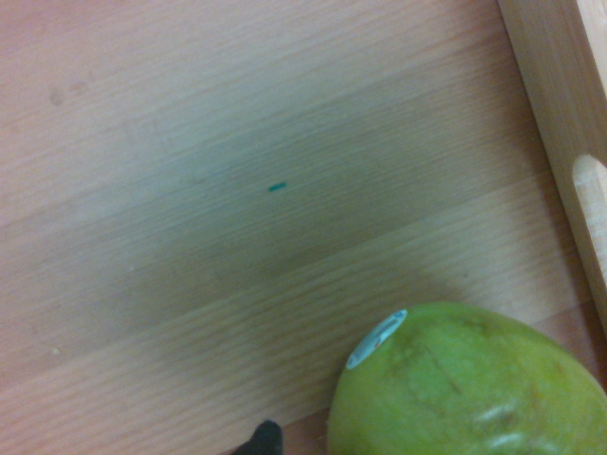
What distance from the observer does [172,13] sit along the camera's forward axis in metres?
0.17

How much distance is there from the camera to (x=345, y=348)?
17.9 centimetres

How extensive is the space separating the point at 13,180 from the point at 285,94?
83mm

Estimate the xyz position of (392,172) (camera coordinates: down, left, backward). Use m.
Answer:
(-0.015, -0.027, -0.176)

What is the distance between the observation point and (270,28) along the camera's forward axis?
0.557ft

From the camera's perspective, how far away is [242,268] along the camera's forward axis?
175 mm

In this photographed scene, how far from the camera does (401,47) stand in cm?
17.3

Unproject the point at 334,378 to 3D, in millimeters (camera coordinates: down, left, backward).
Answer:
(49, -9, -179)

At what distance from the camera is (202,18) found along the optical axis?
0.17 meters

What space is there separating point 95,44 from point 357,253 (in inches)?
3.86

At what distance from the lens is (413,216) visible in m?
0.18

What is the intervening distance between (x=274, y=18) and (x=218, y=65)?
2.2 cm

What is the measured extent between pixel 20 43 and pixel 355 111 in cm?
9.8

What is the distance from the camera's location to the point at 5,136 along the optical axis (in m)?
0.17
